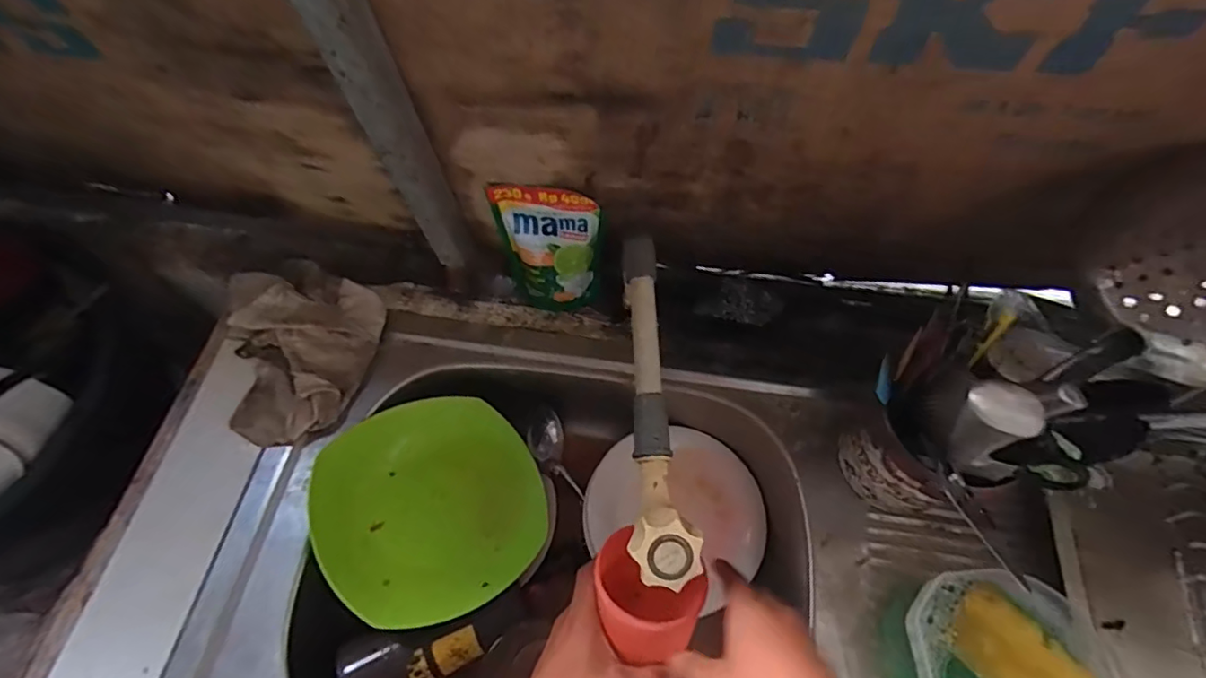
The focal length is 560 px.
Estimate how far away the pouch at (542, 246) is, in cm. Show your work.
Opposite edges: (542, 186), (542, 309)
True span: about 12.9 cm
Span in the image = 309 - 186 = 123 px
Depth = focal length * true span / span in the image = 560 * 12.9 / 123 = 58.7 cm
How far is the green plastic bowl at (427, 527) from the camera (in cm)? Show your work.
Opposite edges: (306, 512), (548, 512)
True span: about 24.5 cm
Span in the image = 548 - 306 = 242 px
Depth = focal length * true span / span in the image = 560 * 24.5 / 242 = 56.7 cm
